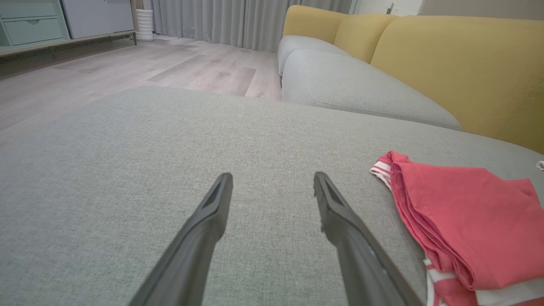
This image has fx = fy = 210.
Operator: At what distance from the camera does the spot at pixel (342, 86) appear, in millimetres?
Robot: About 691 mm
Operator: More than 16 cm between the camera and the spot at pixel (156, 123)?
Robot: Yes
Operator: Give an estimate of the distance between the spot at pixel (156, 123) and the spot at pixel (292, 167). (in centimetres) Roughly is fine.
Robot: About 20 cm
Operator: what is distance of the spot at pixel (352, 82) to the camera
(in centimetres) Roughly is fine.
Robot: About 73 cm
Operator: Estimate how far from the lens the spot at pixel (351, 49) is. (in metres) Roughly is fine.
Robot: About 1.84 m
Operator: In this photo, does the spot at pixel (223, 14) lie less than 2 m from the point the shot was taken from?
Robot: No
